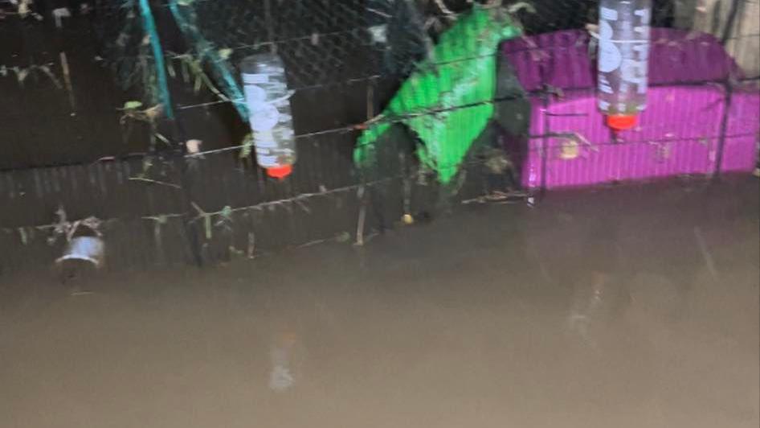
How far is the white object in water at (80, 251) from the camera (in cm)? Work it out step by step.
Opposite edges: (55, 260), (102, 264)
Real span ≈ 8.0 cm
Span in pixels = sqrt((102 - 55)^2 + (264 - 260)^2) = 47 px
Focal length ≈ 840 px
Depth = focal length * real span / span in pixels = 840 * 8.0 / 47 = 143.0 cm
